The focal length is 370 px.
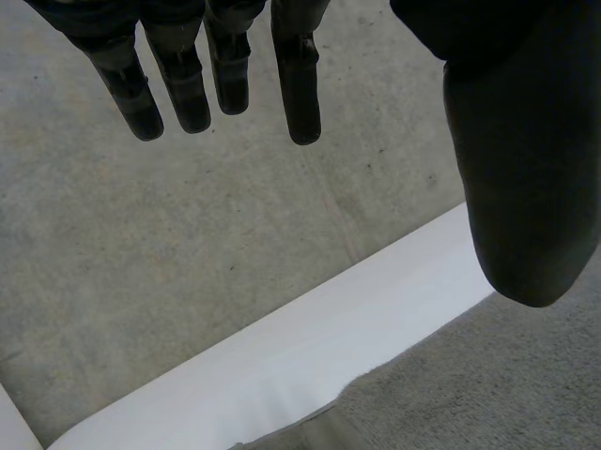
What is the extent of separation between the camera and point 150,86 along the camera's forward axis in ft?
1.883

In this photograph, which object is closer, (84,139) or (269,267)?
(84,139)

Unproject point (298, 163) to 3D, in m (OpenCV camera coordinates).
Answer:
(-0.006, -0.120, 0.682)

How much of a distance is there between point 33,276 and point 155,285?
16.7cm

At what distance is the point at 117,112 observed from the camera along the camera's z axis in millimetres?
560

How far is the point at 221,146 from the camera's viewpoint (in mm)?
625

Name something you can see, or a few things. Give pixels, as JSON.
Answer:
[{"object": "towel", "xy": [489, 383]}]

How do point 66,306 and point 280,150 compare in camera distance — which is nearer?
point 66,306

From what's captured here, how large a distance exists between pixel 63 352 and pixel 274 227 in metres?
0.382

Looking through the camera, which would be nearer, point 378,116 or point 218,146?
point 218,146

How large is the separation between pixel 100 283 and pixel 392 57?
690 mm

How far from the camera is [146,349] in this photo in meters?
0.589

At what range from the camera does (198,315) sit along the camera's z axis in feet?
2.046

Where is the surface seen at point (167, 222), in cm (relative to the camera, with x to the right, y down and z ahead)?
(-21.7, -0.9, 59.7)

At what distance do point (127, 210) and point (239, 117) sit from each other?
0.241 m

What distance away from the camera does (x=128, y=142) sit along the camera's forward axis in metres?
0.568

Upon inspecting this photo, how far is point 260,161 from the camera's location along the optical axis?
0.654 meters

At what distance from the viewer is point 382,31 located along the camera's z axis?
743 millimetres
